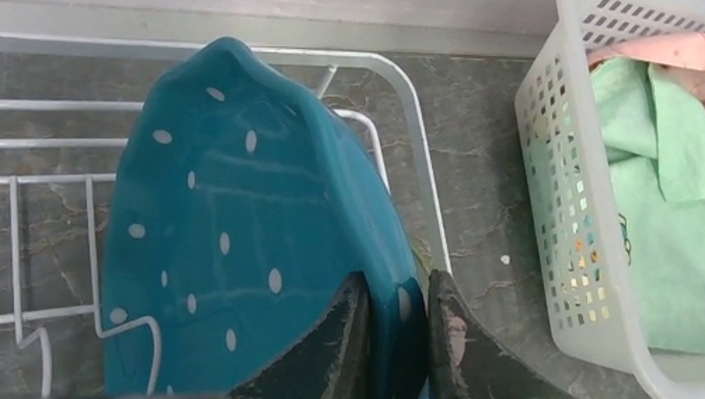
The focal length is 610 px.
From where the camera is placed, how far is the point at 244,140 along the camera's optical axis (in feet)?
0.622

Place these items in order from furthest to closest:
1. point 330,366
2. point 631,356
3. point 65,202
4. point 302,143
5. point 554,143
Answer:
point 554,143 > point 65,202 > point 631,356 > point 302,143 > point 330,366

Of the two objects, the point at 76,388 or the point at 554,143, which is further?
the point at 554,143

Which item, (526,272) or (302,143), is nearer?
(302,143)

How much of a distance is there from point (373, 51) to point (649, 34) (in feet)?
0.634

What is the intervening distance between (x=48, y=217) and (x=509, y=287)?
26.7 cm

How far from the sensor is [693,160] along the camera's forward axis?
41.8cm

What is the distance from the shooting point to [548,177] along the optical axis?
1.246 ft

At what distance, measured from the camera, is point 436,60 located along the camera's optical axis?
16.78 inches

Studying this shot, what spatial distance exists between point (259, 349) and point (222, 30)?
0.817 ft

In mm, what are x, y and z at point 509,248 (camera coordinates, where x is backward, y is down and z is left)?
(-399, 33, -106)

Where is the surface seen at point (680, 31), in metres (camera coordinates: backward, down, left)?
(-0.408, -0.119, -0.231)

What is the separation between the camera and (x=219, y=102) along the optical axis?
7.62 inches

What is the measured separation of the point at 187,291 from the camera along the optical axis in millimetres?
217

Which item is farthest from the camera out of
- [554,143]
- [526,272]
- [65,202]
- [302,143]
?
[526,272]

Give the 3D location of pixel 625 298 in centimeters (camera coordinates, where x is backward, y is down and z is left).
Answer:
(-28.7, 4.9, -13.5)

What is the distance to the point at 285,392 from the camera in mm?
80

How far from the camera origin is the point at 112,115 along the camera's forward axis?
32.9 centimetres

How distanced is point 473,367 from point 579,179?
0.279 m

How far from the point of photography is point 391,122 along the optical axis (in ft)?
1.298

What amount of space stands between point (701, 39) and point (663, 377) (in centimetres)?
24.6

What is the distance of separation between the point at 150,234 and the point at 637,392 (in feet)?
1.132

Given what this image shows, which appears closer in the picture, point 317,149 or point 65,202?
point 317,149
